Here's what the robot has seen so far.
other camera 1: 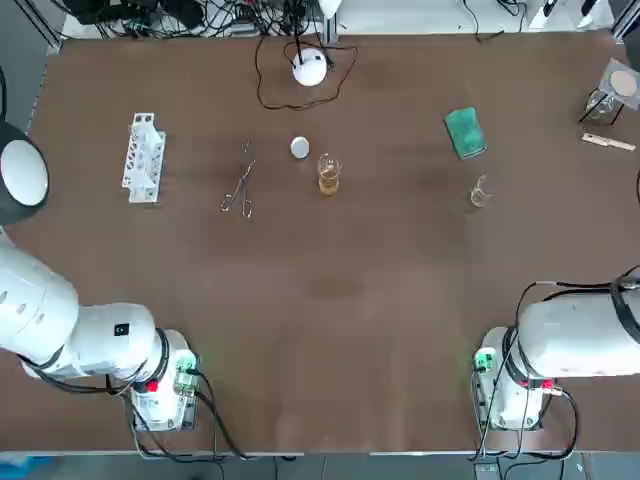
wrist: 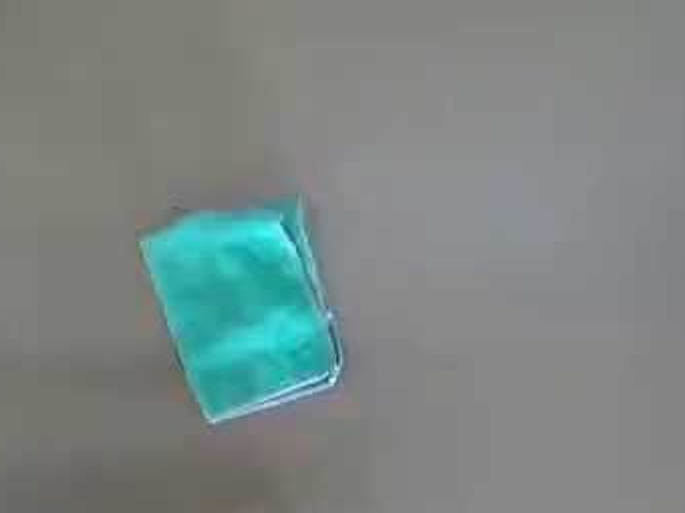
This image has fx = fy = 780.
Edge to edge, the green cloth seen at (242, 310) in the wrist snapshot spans twelve centimetres.
